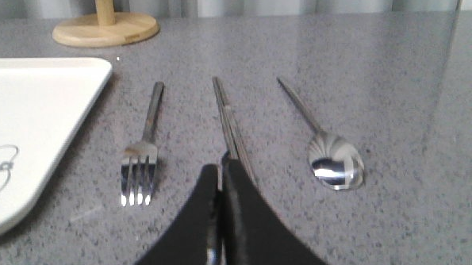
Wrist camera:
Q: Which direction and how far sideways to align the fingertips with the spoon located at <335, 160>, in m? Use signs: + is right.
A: +0.078
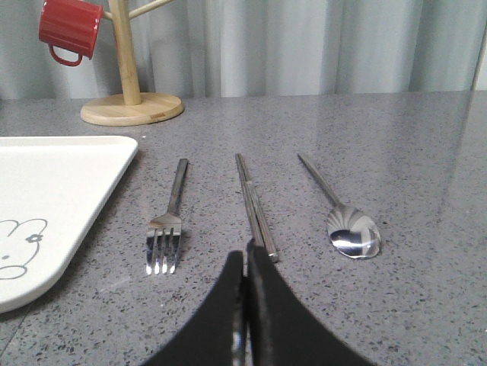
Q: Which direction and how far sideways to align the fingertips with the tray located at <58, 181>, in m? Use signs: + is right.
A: -0.181
